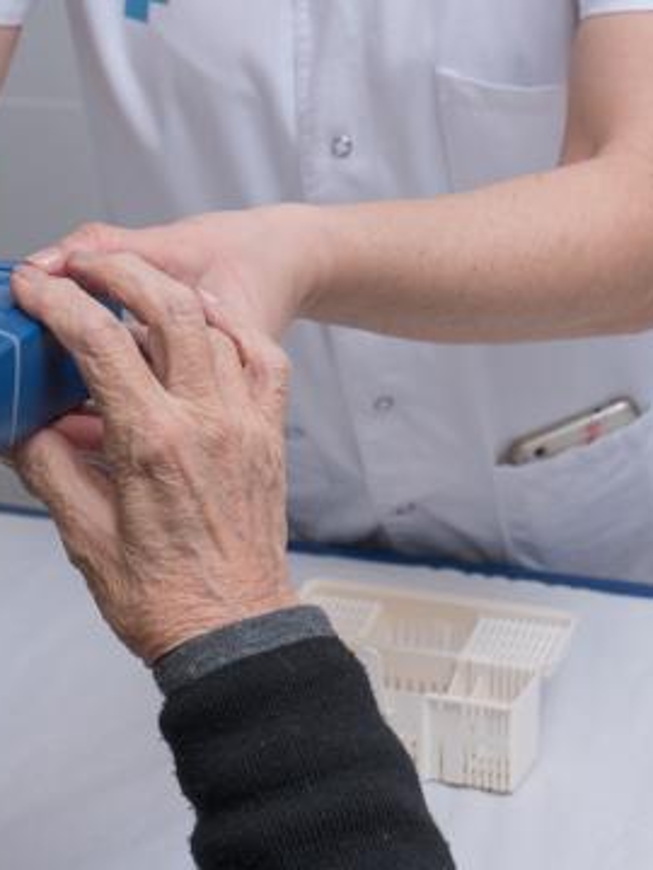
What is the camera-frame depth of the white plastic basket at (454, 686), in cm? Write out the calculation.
Edge pixels: (302, 594), (571, 635)
Physical size across the line of sight ≈ 12.3 cm
Size in pixels = √((571 − 302)² + (635 − 594)²) = 272 px
Focal length ≈ 3190 px
Depth = focal length × physical size / size in pixels = 3190 × 12.3 / 272 = 144.3 cm
